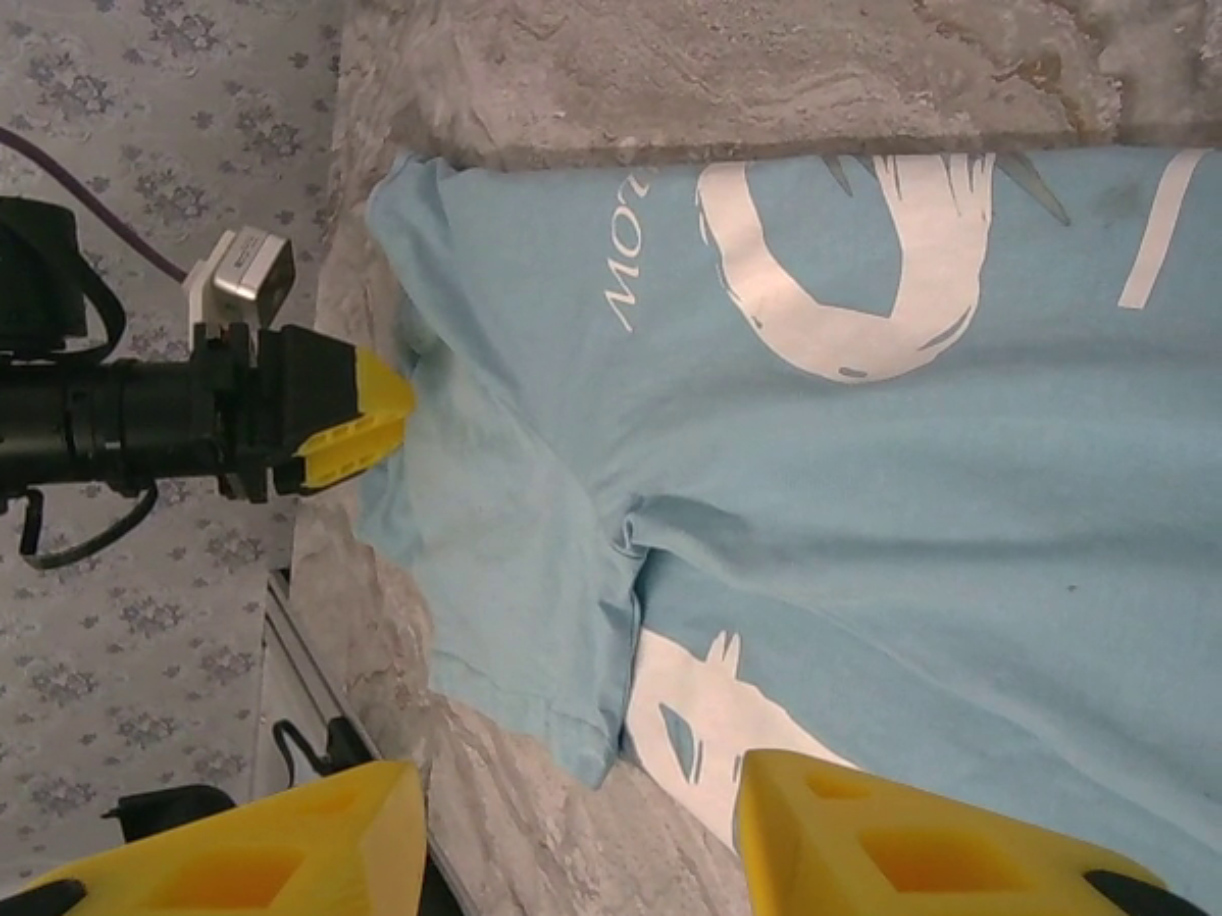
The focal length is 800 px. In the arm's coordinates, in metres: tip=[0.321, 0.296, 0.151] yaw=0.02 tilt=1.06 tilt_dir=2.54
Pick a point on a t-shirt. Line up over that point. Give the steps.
T-shirt: pixel (898, 511)
Going straight down, the gripper lands at: (1094, 678)
Offset right in the picture ≈ -0.042 m
Offset up in the picture ≈ 0.039 m
Picture right, in the arm's axes = (cos(yaw), sin(yaw)) = (cos(0.02), sin(0.02)) = (1.000, 0.020)
Picture up, in the arm's axes = (-sin(yaw), cos(yaw)) = (-0.020, 1.000)
Move = offset right × picture right + offset up × picture up = -0.042 × (1.000, 0.020) + 0.039 × (-0.020, 1.000) = (-0.043, 0.038) m
Goal = tip + move = (0.321, 0.296) + (-0.043, 0.038) = (0.278, 0.334) m
Length of the move = √((-0.043)² + 0.038²) = 0.057 m
Lined up before the move (within 0.02 m)? 0.057 ≥ 0.02, so no
